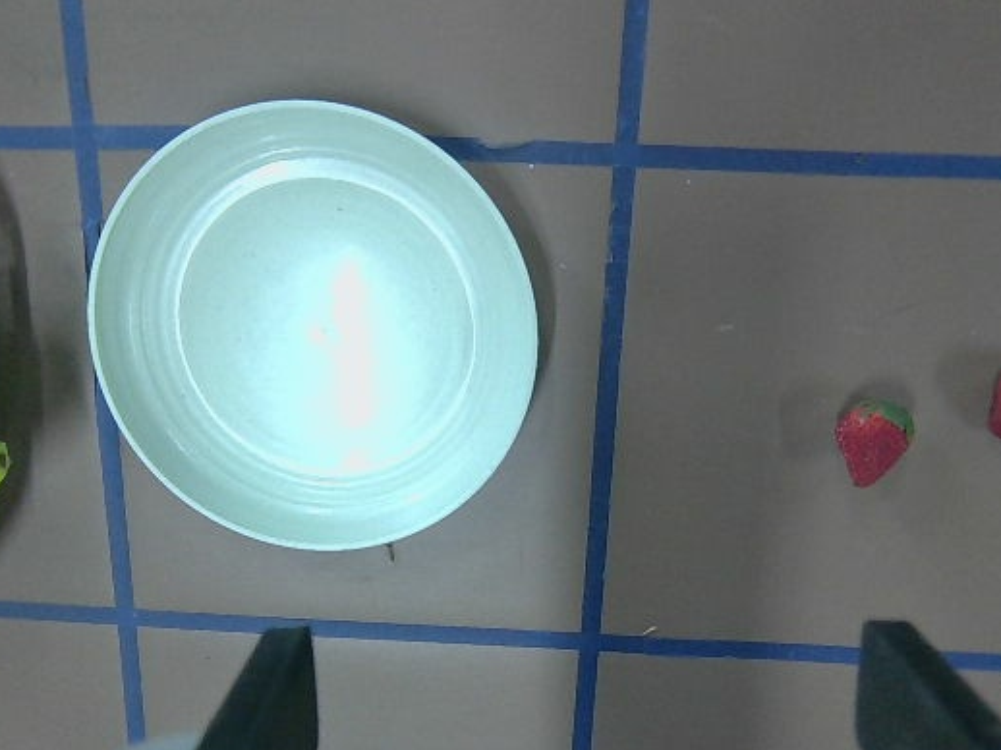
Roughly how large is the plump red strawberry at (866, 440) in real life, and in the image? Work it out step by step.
True size ≈ 3.4 cm
Opposite edges: (846, 461), (899, 408)
Apparent size = √((899 - 846)² + (461 - 408)²) = 75 px
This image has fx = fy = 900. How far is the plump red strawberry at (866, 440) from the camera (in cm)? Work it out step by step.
Depth = focal length · true size / apparent size = 900 · 3.4 / 75 = 40.8 cm
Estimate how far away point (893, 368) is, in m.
0.414
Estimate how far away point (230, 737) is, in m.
0.110
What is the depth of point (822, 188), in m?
0.392
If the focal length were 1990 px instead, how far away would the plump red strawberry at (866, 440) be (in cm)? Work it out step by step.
Depth = focal length · true size / apparent size = 1990 · 3.4 / 75 = 90.2 cm
